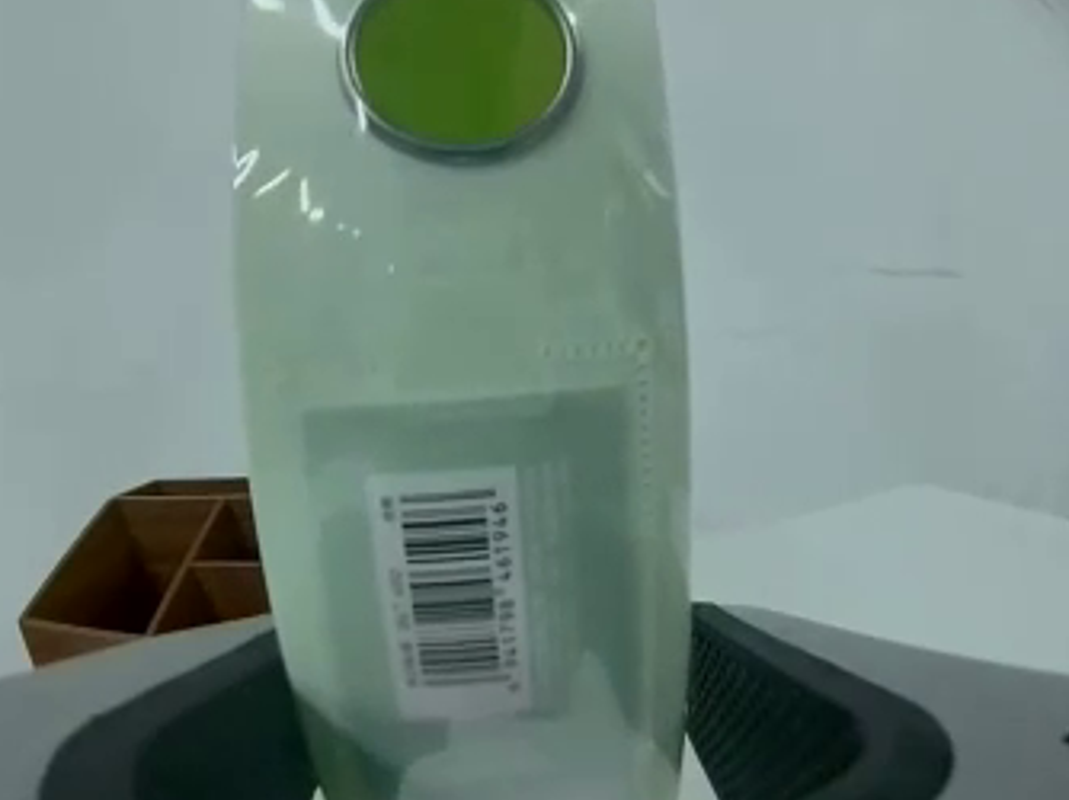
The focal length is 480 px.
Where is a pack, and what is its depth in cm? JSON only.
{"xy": [472, 363], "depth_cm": 6.2}
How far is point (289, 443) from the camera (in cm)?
6.1
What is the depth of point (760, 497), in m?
0.696
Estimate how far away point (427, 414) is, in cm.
6.2
